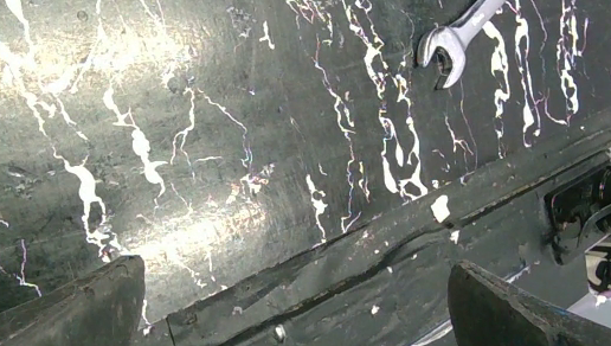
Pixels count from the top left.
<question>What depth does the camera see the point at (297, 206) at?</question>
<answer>318 mm.</answer>
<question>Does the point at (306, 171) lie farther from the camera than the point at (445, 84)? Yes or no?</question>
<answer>No.</answer>
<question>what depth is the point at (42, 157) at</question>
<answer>238 mm.</answer>
